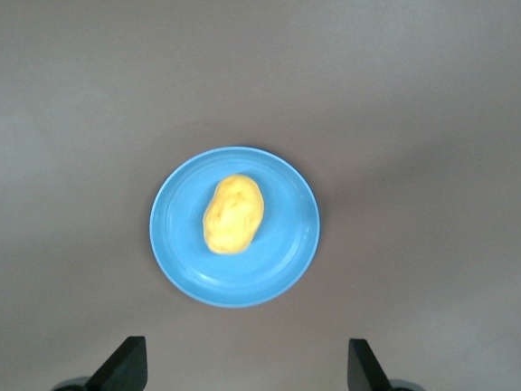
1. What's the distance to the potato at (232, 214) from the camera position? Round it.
About 38 cm.
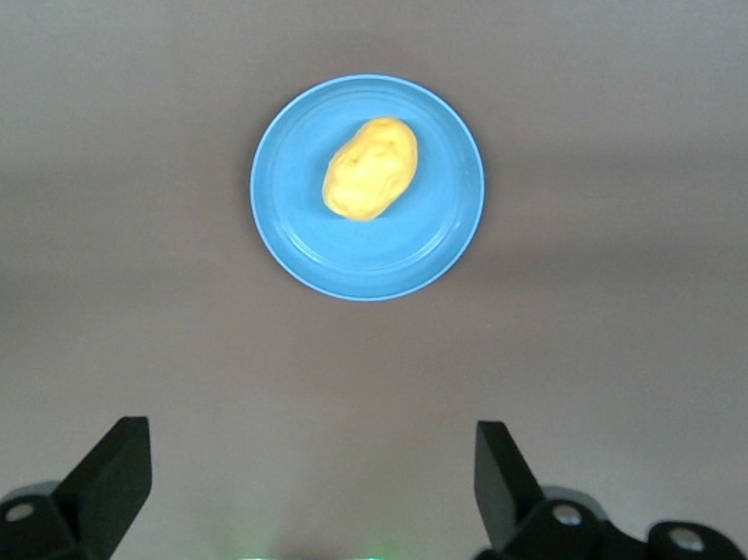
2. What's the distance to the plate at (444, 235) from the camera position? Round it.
About 50 cm.
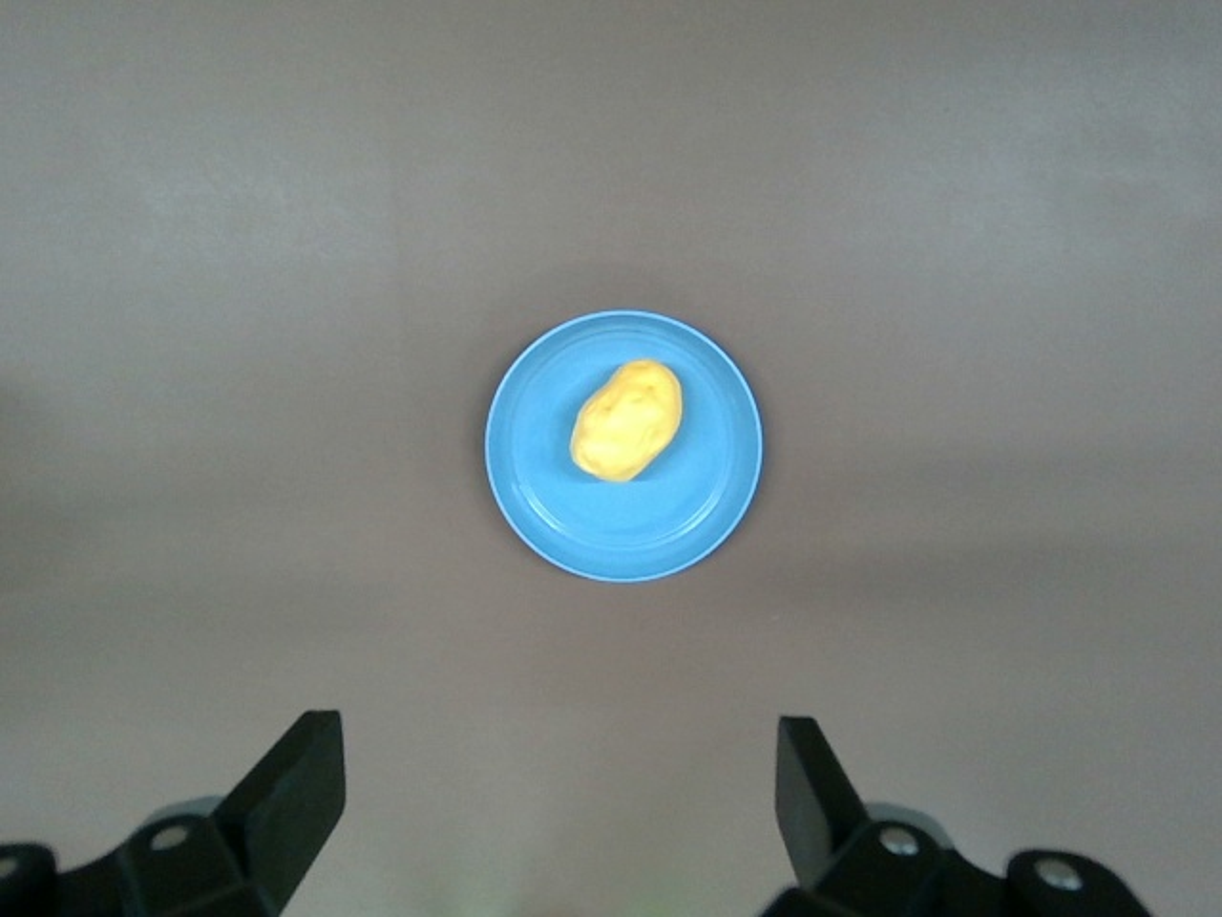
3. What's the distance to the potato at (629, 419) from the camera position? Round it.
About 50 cm.
